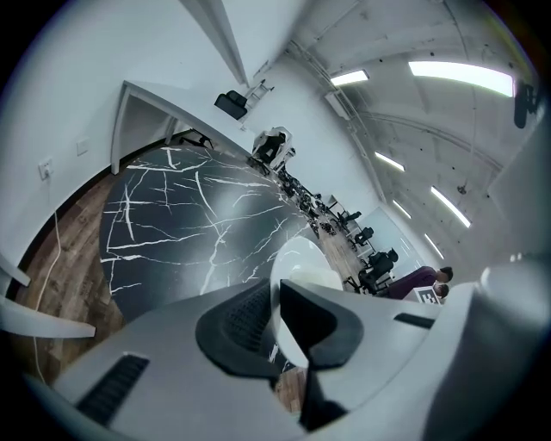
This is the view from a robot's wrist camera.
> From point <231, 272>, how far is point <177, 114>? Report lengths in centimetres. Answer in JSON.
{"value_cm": 88}
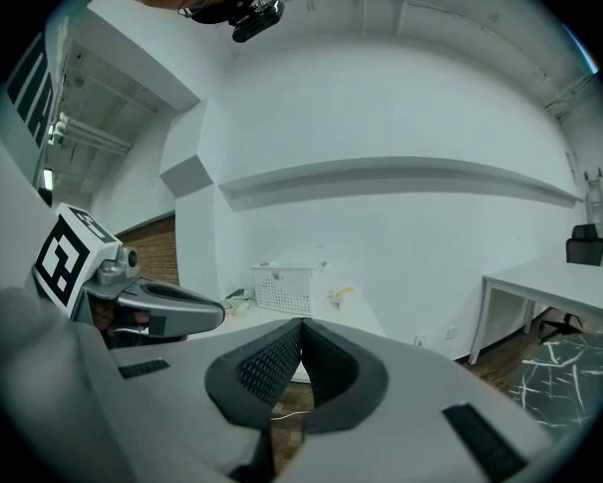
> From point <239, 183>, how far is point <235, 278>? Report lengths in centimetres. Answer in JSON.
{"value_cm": 64}
